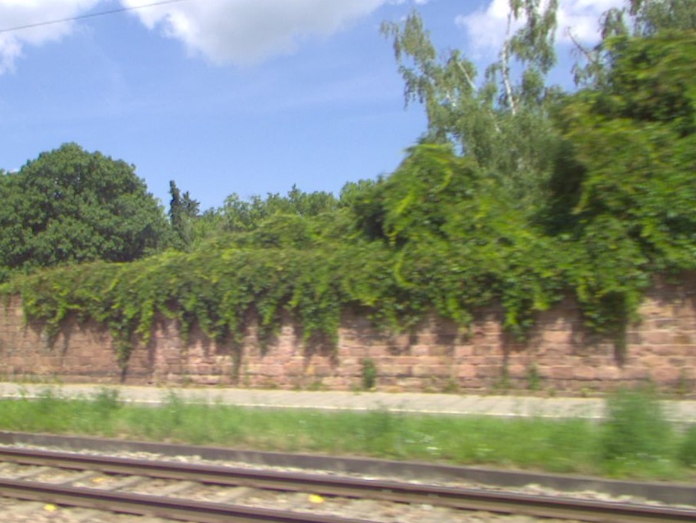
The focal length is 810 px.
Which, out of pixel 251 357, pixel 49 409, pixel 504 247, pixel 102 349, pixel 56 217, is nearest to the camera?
pixel 49 409

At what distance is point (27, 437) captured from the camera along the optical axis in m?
9.86

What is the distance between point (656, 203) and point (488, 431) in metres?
6.25

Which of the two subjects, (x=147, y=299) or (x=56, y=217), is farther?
(x=56, y=217)

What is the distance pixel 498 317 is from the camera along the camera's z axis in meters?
14.2

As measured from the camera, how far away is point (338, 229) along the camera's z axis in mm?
16666

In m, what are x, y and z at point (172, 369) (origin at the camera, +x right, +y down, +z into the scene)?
(-3.54, 2.07, 15.98)

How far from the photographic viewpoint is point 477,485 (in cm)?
775

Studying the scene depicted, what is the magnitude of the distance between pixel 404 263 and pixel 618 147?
11.9 feet

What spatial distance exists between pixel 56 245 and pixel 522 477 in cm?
6603

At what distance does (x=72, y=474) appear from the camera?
8479 millimetres

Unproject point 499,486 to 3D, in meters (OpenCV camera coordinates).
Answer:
(1.36, 1.99, 7.67)

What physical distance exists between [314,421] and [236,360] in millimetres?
6224

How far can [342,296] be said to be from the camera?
14908mm

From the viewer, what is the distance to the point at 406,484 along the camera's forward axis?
793 centimetres

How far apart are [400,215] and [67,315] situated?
7.58 metres

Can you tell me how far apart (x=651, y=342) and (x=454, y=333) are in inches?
116

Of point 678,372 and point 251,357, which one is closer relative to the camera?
point 678,372

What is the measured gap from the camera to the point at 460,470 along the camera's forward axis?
25.8ft

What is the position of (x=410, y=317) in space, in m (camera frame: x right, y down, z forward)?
(1.04, 0.95, 14.57)

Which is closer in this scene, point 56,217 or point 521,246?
point 521,246

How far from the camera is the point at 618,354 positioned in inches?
536

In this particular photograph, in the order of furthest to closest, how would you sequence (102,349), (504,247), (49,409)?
(102,349)
(504,247)
(49,409)
